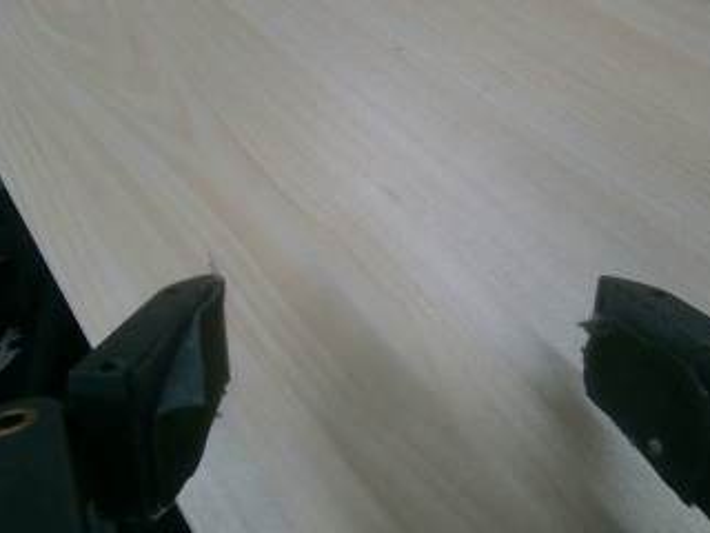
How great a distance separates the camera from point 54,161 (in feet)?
0.594

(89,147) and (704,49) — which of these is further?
(89,147)

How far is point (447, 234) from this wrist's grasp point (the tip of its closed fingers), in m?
0.033

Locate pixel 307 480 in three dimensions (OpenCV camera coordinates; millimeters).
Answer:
(-12, 52, 118)

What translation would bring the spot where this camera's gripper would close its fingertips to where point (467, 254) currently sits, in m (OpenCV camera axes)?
(0.021, -0.010, 0.021)

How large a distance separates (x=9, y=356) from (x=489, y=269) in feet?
0.840

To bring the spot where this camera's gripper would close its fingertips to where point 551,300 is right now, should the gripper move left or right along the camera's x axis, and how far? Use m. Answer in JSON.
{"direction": "right", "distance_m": 0.041}

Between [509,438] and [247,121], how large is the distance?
0.132 meters

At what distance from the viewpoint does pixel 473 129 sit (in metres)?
0.150

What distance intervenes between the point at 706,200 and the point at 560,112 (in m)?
0.047

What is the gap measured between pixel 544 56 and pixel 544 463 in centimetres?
12.4

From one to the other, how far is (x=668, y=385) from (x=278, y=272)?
10.1 centimetres

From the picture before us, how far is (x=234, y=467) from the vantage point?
0.402 feet

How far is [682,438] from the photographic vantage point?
0.229 ft

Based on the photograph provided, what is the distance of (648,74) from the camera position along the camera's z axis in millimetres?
145

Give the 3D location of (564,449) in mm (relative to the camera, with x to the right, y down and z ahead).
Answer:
(48, 42, 110)

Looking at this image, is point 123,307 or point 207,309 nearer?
point 207,309

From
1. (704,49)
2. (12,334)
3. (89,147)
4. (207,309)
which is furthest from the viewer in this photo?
(12,334)

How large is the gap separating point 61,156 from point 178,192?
57mm

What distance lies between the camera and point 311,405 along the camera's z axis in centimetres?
12.5

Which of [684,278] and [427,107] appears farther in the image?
[427,107]

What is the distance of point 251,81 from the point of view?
0.178 meters

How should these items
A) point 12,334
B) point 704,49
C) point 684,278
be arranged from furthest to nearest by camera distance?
point 12,334 > point 704,49 > point 684,278

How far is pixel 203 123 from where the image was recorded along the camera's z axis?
0.175 meters

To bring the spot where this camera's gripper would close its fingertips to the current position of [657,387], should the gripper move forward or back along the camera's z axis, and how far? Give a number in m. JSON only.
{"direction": "back", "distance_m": 0.039}

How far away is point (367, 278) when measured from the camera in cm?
13.6

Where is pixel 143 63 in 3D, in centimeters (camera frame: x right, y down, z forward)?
(-8.7, -8.3, 19.7)
